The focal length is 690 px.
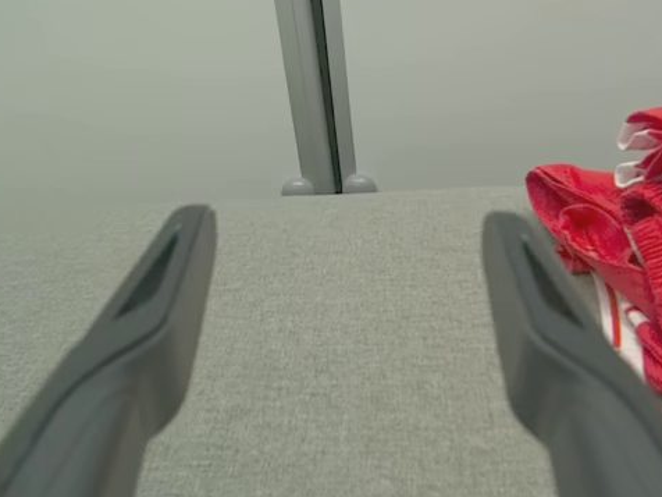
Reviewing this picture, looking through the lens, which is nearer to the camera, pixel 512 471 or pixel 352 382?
pixel 512 471

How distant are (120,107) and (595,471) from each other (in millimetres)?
778

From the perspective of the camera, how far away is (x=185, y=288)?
9.2 centimetres

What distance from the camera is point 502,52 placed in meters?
0.685

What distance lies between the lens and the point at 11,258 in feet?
1.464

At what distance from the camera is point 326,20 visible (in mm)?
700

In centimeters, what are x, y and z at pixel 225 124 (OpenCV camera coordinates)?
(-11.9, -14.2, 76.9)

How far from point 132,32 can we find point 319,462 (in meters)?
0.598

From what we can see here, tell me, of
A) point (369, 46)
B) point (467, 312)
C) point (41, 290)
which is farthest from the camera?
point (369, 46)

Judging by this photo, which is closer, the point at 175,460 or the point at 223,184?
the point at 175,460

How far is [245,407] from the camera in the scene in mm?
294

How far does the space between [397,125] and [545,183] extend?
0.364 metres

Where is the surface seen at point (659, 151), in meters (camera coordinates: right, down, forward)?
(0.147, -0.044, 0.297)

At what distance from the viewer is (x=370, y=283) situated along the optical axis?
366 mm

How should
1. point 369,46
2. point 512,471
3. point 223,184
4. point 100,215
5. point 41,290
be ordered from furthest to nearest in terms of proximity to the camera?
point 223,184 > point 369,46 > point 100,215 > point 41,290 > point 512,471

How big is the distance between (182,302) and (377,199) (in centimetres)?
38.8

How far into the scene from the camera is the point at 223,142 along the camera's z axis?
2.567 feet

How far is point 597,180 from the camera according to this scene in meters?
0.387

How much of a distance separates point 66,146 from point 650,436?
0.832 meters

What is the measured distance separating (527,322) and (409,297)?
263 mm

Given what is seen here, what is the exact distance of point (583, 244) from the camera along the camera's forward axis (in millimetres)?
339

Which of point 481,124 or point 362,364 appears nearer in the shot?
point 362,364

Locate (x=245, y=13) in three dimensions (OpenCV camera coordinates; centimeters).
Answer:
(-9.0, -24.7, 69.9)
